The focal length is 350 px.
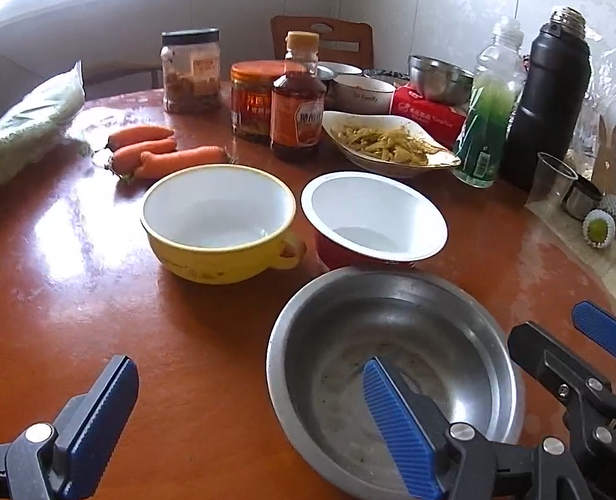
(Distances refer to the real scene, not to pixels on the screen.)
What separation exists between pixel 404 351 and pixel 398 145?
11.78 inches

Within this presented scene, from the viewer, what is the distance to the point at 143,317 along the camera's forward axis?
0.215 metres

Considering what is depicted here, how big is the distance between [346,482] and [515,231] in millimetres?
363

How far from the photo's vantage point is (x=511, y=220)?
1.273 ft

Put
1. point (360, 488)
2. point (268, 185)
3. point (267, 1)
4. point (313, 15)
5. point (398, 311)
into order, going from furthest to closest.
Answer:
point (313, 15) > point (267, 1) > point (268, 185) > point (398, 311) > point (360, 488)

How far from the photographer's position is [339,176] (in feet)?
0.928

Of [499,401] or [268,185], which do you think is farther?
[268,185]

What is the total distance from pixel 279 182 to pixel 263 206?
2.4 centimetres

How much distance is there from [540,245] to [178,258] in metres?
0.397

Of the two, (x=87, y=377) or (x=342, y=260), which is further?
(x=342, y=260)

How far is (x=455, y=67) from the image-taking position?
1.569 ft

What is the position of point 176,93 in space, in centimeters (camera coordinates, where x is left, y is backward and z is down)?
(20.3, -50.0, -25.8)

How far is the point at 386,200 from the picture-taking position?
0.290 m

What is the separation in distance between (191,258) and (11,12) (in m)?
1.370

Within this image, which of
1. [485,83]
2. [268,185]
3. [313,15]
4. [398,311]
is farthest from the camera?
[313,15]

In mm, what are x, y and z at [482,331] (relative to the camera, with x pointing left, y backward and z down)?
(-111, -197, 49)

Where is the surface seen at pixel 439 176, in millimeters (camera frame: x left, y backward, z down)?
(-177, -440, -98)

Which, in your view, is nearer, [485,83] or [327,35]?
[485,83]

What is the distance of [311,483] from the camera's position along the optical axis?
0.499 feet

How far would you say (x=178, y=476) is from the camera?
0.467 ft

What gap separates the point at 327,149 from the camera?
1.485 feet

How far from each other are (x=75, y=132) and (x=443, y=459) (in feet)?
1.977

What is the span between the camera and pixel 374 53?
1.249 metres
